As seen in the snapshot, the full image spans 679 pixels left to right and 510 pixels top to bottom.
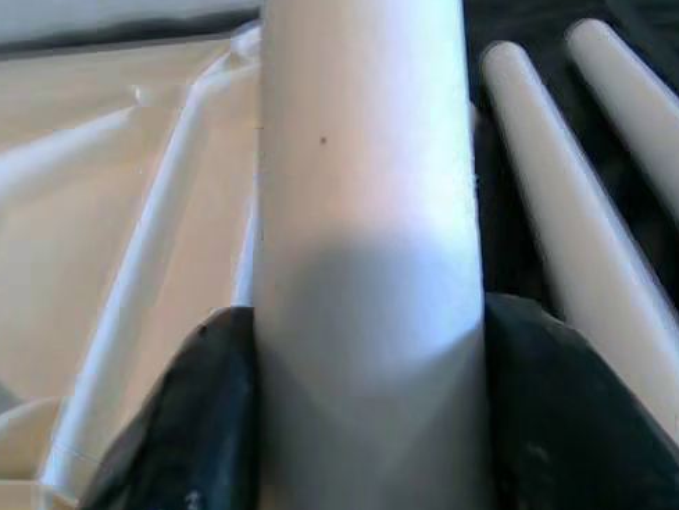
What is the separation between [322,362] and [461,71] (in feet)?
0.166

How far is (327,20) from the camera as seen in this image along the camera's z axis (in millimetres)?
82

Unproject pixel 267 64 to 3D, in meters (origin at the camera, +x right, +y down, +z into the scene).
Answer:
(-0.011, -0.030, 0.087)

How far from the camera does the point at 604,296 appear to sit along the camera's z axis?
16.3 cm

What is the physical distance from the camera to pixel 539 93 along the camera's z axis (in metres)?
0.255

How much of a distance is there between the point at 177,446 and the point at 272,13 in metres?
0.065

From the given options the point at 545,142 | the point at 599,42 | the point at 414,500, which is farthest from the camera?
the point at 599,42

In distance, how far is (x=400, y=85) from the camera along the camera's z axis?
0.080 metres

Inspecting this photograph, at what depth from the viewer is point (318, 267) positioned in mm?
74

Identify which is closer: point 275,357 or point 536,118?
point 275,357

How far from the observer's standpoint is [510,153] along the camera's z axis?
240 millimetres

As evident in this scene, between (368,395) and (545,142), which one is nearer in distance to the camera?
(368,395)

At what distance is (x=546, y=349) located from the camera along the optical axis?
70mm

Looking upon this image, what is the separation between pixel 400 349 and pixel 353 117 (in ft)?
0.105

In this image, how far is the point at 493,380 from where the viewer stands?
0.246 feet

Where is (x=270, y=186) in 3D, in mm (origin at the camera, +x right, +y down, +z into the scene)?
(-10, -10, 82)

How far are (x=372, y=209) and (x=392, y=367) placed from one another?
0.021m

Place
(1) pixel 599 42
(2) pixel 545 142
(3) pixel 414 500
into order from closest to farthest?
(3) pixel 414 500
(2) pixel 545 142
(1) pixel 599 42

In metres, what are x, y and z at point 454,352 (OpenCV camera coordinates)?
(0.015, 0.013, 0.073)

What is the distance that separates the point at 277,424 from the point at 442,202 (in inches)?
1.48

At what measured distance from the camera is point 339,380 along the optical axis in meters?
0.070
